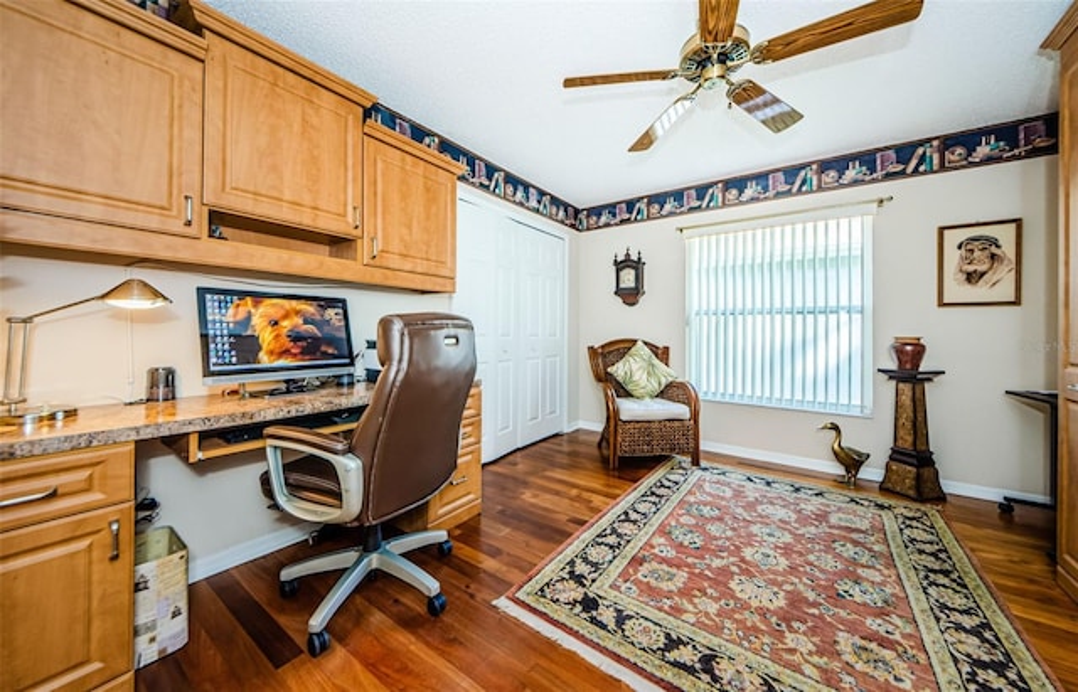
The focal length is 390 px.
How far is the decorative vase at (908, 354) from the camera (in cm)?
266.8
